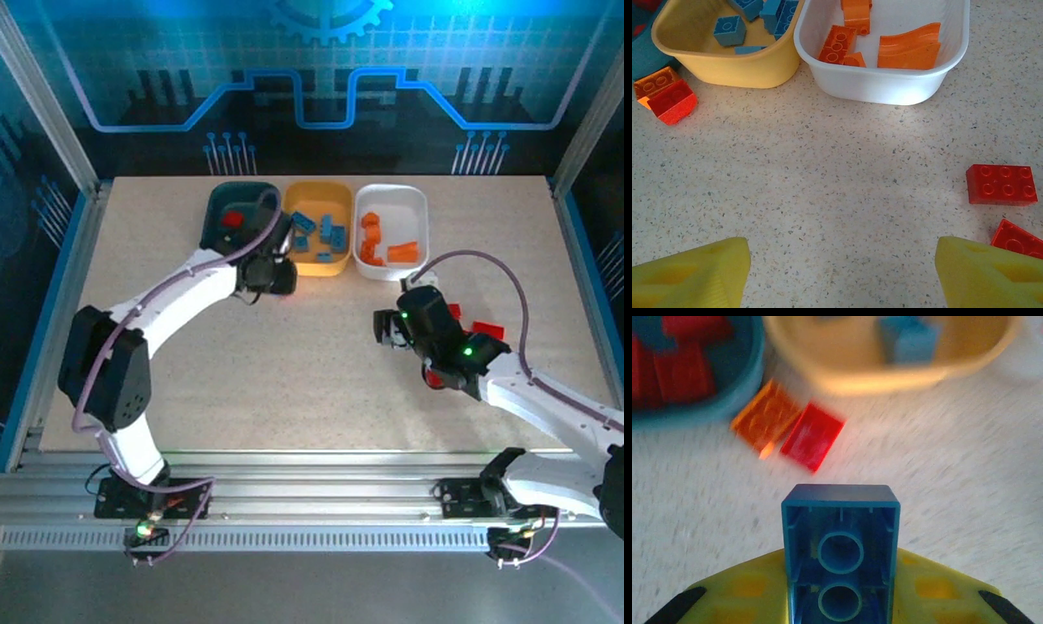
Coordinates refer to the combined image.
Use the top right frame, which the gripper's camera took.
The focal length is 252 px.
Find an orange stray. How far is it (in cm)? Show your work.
Location: (655, 82)
Opposite edges: (637, 100), (670, 67)
Size in pixels = sqrt((670 - 637)^2 + (100 - 67)^2) = 47 px
Physical size ≈ 5.4 cm
Depth = focal length * physical size / size in pixels = 252 * 5.4 / 47 = 29.0 cm
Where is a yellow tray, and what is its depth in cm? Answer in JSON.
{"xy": [728, 69], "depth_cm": 26.5}
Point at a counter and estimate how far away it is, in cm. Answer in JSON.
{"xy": [825, 193], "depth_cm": 24.7}
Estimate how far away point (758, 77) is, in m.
0.28
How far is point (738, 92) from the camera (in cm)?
30.9
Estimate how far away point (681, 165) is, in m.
0.28
